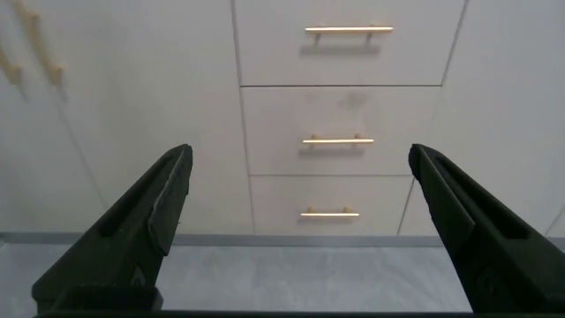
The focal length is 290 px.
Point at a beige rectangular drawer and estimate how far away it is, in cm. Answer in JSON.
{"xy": [373, 195], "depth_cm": 73.1}
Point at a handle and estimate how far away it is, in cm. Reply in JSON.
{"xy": [30, 17], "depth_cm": 51.2}
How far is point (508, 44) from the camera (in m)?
0.523
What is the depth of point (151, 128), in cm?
63.8
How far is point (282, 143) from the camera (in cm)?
64.6
